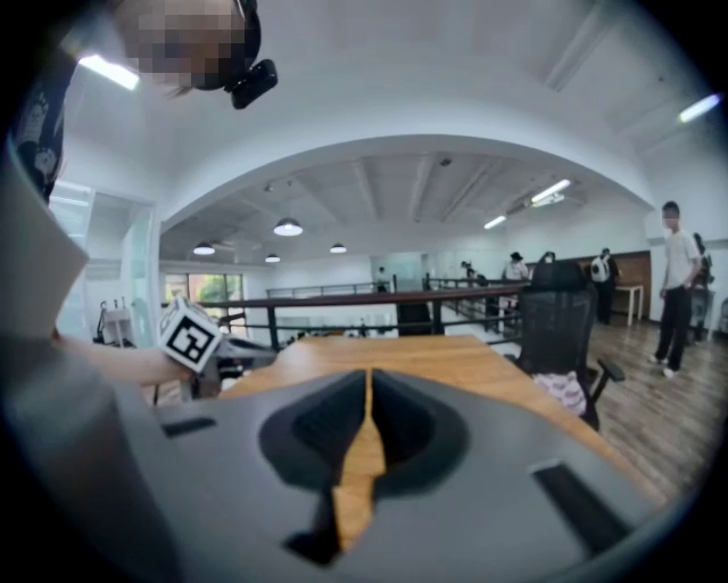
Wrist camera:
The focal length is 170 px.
how far away is point column 243, row 197 from the camera in this shot
Measure in feet. Number only.
11.9
I want to know how far point column 397, row 157 is from point column 243, row 197. Measure in feet. Number only.
13.0
Which is the closer of the two, point column 341, row 354 or point column 254, row 205?
point column 341, row 354
Is point column 271, row 325 further away from the camera than point column 325, row 215? Answer yes or no.
No.
What's the spatial distance between point column 271, row 325 and point column 341, row 354? Measure in feet. Number only.
2.8
Which is closer to the camera if you compare point column 397, row 157 and point column 371, row 203?
point column 397, row 157
